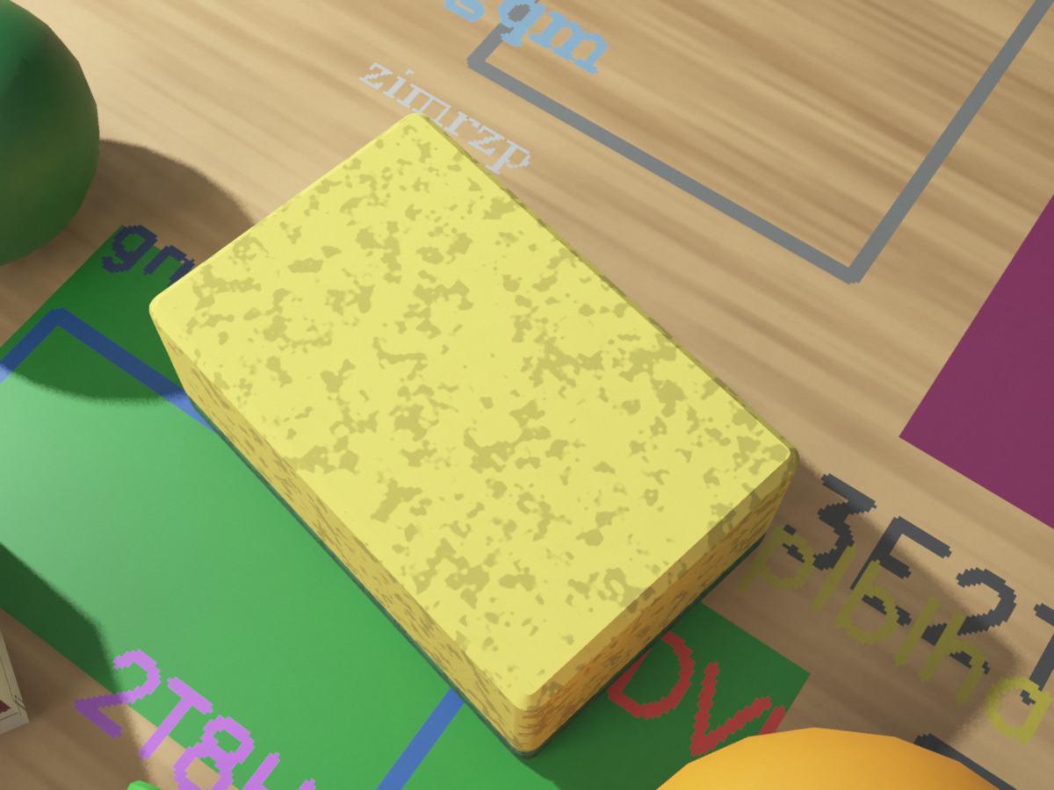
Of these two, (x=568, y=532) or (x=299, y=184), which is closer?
(x=568, y=532)

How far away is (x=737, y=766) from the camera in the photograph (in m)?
0.200

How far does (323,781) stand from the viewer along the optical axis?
9.96 inches

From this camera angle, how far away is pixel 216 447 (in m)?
0.282

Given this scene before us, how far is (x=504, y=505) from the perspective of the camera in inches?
9.20

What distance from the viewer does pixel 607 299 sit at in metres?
0.252

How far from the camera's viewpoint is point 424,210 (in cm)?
25.9

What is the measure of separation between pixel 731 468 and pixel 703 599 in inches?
1.64

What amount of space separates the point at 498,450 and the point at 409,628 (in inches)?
1.53

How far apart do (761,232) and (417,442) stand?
4.20 inches

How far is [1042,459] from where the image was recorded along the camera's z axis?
0.283 meters

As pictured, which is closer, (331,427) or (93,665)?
(331,427)

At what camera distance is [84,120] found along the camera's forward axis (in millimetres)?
276

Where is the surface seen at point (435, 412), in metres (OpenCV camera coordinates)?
(-0.016, 0.003, 0.241)

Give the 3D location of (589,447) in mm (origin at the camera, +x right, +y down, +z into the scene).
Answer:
(11, 9, 239)

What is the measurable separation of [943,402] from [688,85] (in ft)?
0.311

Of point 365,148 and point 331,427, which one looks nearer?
point 331,427

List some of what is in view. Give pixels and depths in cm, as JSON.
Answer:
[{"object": "sponge", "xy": [474, 426], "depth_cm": 24.0}]
